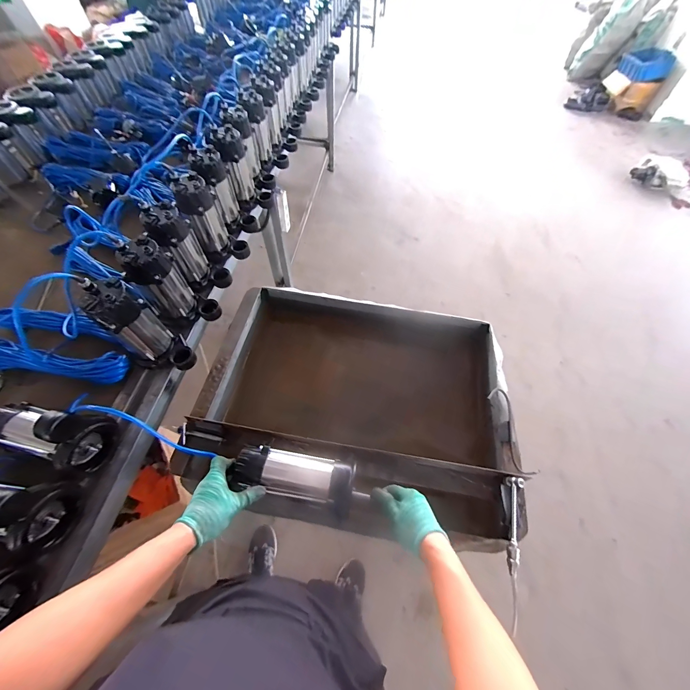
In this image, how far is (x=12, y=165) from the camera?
1199 millimetres

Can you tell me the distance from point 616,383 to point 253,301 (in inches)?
75.82

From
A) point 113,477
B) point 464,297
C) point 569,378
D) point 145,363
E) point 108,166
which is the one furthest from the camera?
point 464,297

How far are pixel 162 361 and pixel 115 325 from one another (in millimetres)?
160

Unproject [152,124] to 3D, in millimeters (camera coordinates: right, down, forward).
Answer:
(-864, -990, 1359)

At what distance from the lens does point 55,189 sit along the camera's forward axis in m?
1.136

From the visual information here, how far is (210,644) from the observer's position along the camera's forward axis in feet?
1.013

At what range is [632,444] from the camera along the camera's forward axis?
154.6 centimetres

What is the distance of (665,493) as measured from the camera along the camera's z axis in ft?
4.692

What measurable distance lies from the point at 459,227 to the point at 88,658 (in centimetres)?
269.6

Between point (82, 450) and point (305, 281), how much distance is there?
151.3 cm

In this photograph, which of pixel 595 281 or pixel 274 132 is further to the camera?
pixel 595 281

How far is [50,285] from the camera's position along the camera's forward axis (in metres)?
0.928

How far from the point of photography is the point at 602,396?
1.651 m

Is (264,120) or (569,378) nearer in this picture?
(264,120)

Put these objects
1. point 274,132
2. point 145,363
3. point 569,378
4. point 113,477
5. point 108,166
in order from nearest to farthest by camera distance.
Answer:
point 113,477
point 145,363
point 108,166
point 274,132
point 569,378

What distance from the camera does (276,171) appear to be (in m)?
1.284

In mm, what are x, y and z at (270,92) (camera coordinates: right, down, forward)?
(-285, -969, 1161)

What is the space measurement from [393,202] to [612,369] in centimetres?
193.0

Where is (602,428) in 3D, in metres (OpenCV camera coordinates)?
(1.385, 0.446, 1.623)

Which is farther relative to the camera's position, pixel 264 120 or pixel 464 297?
pixel 464 297

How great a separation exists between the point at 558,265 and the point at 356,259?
1452 millimetres

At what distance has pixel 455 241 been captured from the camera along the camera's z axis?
7.552 ft
